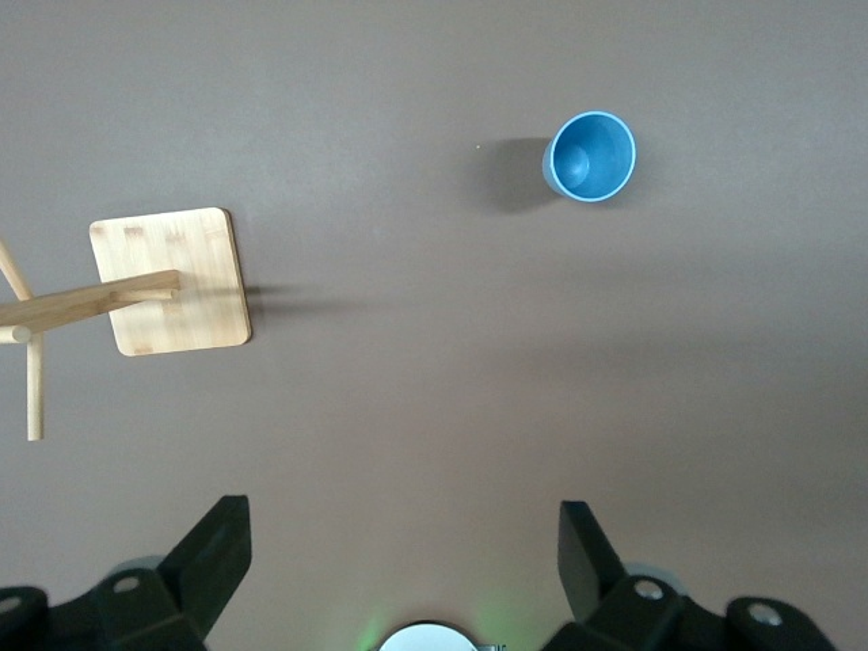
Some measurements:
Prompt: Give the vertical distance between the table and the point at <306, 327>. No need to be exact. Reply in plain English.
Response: It's 0 cm up.

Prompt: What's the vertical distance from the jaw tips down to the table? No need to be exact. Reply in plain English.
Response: The tips are 46 cm up.

